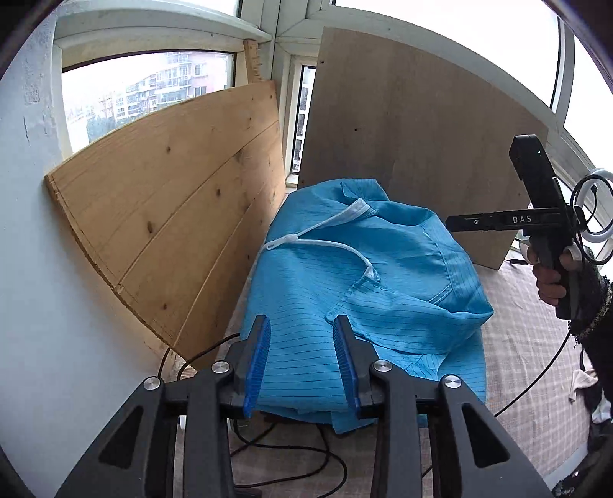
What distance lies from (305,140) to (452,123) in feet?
0.972

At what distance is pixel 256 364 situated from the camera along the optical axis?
0.081 meters

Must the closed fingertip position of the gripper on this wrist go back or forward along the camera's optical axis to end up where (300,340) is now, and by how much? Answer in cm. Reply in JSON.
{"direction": "forward", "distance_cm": 7.8}

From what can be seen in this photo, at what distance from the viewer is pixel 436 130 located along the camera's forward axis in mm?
340

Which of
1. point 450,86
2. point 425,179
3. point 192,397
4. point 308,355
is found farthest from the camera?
point 425,179

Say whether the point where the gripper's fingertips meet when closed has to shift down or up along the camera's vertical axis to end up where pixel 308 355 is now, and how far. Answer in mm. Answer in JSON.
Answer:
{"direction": "down", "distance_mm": 52}

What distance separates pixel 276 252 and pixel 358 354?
0.223 meters

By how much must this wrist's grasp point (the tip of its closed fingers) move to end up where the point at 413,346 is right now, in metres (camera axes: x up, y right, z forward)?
(-0.051, 0.108, 0.068)

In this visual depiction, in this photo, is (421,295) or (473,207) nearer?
(421,295)

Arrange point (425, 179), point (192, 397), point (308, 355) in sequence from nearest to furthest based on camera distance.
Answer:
point (192, 397) < point (308, 355) < point (425, 179)

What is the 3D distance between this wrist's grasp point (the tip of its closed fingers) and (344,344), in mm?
45

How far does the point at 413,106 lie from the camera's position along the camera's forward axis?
325 millimetres

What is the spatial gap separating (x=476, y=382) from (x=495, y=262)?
41.2 cm

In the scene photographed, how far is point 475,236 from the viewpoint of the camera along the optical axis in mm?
425

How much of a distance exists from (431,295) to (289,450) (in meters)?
0.243

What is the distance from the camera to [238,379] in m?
0.069

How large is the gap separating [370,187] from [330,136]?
0.435 feet

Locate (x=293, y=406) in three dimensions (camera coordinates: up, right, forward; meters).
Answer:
(-0.128, -0.007, 0.175)

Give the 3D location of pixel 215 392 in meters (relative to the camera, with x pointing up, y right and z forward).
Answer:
(-0.041, -0.026, 0.060)

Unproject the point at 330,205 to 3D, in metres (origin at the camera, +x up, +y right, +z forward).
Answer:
(0.075, 0.042, 0.335)

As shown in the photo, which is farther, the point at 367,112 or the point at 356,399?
the point at 367,112

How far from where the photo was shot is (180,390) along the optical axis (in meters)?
0.062

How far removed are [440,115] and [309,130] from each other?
0.839 ft

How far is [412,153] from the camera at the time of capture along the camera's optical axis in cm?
38.4

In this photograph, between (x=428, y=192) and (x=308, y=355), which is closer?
(x=308, y=355)

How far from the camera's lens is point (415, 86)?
0.989 feet

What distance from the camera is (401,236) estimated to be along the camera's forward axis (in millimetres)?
284
